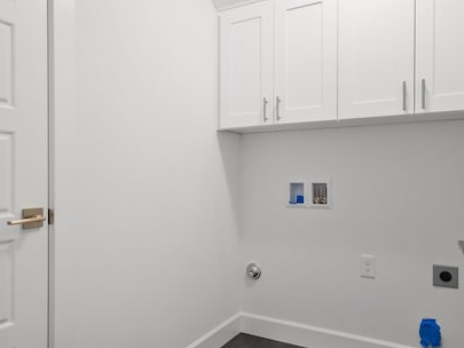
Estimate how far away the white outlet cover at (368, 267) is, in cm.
218.0
